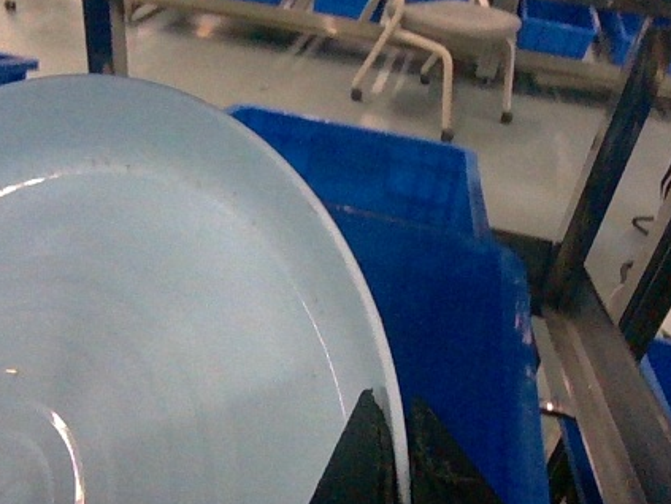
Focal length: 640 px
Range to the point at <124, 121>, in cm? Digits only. 13.2
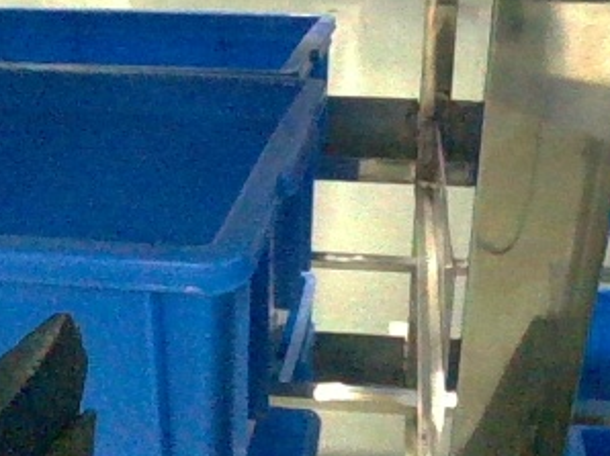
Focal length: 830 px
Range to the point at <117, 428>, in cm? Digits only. 40.0
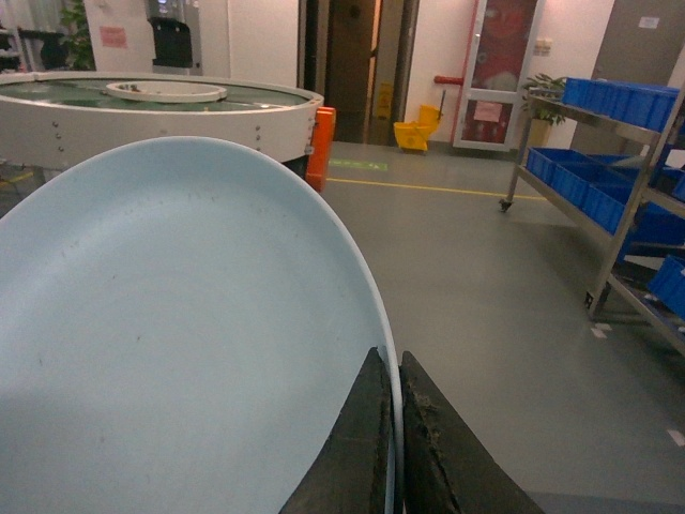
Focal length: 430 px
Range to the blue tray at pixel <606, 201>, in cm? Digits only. 211.0
